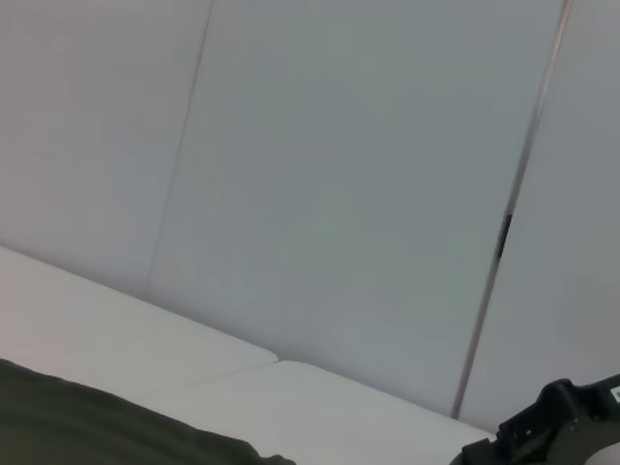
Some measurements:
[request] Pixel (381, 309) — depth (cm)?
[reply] 85.6 cm
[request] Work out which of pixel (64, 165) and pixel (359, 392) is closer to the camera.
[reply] pixel (359, 392)
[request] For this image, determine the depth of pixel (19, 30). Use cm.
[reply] 104.9 cm
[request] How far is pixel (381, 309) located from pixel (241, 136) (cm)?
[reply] 25.1 cm
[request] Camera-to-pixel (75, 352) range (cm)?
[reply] 72.0 cm
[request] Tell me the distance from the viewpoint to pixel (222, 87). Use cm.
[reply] 93.7 cm
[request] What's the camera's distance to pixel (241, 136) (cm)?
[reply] 92.7 cm
